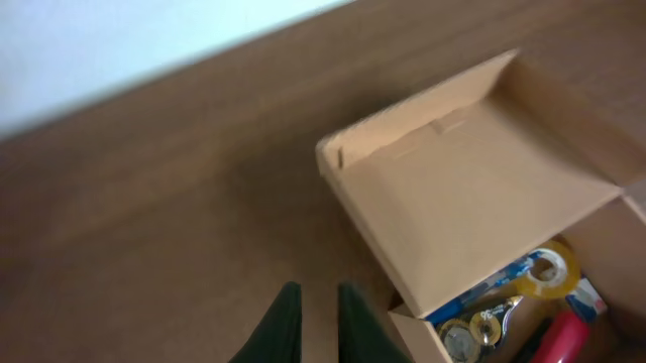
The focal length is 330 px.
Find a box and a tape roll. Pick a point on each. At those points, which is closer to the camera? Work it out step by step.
Box: at (490, 166), depth ≈ 27.0 cm
Tape roll: at (550, 285), depth ≈ 30.0 cm
Comparison: 27.0 < 30.0
Closer: box
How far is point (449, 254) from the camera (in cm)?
23.8
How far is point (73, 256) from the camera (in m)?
0.321
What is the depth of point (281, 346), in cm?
6.0
